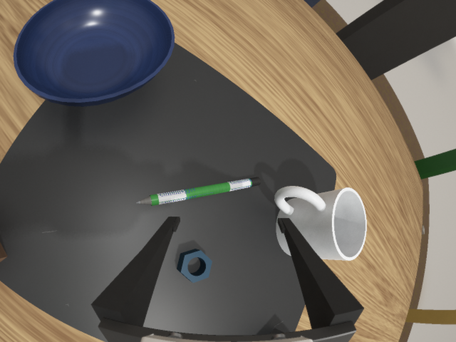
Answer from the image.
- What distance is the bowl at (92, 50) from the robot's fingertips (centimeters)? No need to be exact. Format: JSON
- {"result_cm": 21}
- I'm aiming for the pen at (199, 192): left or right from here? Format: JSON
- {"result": "left"}
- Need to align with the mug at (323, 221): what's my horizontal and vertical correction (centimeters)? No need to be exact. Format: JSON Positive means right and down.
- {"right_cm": 9, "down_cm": 1}
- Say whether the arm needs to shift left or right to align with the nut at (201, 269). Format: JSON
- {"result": "left"}
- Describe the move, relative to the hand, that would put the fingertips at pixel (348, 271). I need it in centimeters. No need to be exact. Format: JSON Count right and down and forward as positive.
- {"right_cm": 19, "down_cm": 16, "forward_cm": 9}
